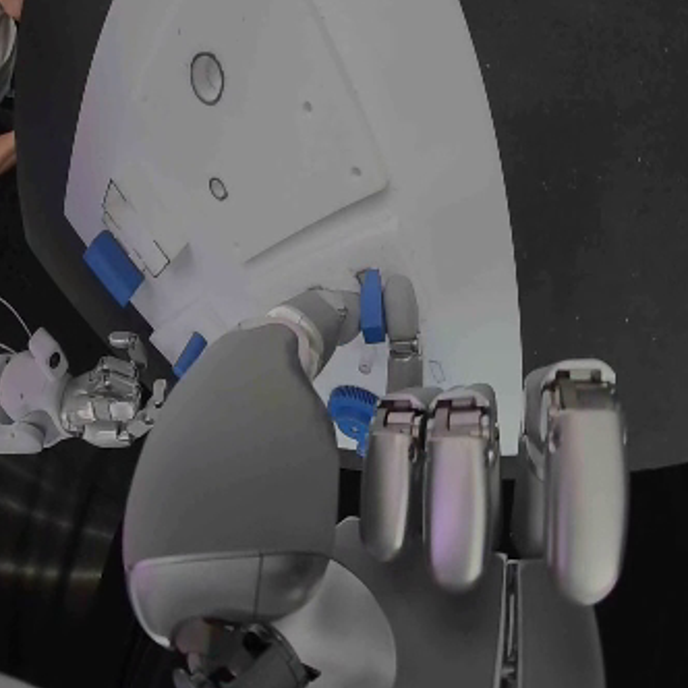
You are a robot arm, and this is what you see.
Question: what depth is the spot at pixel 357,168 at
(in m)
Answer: 0.116 m

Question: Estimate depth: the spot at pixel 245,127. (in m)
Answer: 0.116 m

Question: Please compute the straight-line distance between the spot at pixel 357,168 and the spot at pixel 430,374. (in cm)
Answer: 12.5 cm

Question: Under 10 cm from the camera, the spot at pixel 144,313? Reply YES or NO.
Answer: NO

